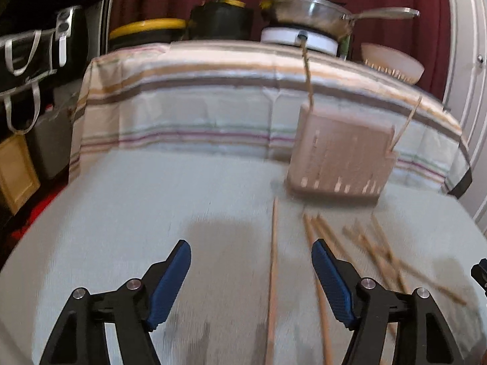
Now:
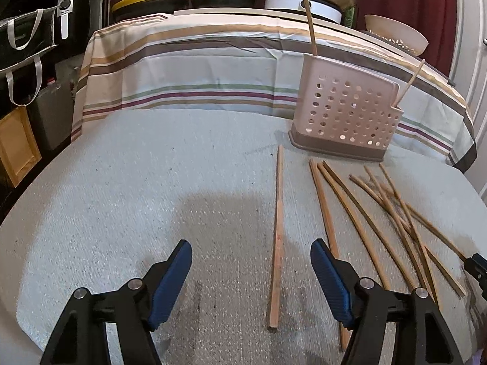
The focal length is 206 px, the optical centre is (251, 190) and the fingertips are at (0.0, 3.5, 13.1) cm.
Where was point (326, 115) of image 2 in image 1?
[321, 167]
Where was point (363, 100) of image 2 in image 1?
[358, 150]
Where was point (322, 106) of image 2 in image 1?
[318, 159]
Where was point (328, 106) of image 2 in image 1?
[324, 158]
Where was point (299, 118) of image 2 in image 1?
[294, 171]
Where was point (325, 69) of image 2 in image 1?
[321, 123]
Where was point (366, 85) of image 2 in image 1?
[362, 136]
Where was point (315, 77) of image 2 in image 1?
[311, 132]
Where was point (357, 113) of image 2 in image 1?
[353, 163]
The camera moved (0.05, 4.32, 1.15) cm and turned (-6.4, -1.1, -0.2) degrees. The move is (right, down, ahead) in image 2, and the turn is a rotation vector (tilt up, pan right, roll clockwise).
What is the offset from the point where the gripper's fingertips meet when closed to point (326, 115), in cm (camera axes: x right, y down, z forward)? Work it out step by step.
Same point in image 1: (321, 167)
Lens distortion: too large to triangulate
Depth by eye ≈ 27.3 cm
Right of the camera ≈ 11.0 cm
Down from the camera ≈ -11.1 cm
From the fingertips = (right, down, depth) - fingertips = (11.0, -11.1, 27.3) - (0.0, 3.5, 13.1) = (11.0, -14.6, 14.2) cm
Is that point where the fingertips would close? no
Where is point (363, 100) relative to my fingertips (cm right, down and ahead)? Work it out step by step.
Same point in image 1: (358, 150)
Lens distortion: too large to triangulate
Depth by eye ≈ 24.5 cm
Right of the camera ≈ 16.2 cm
Down from the camera ≈ -13.1 cm
From the fingertips = (right, down, depth) - fingertips = (16.2, -13.1, 24.5) - (0.0, 3.5, 13.1) = (16.2, -16.6, 11.4) cm
Is that point where the fingertips would close? no
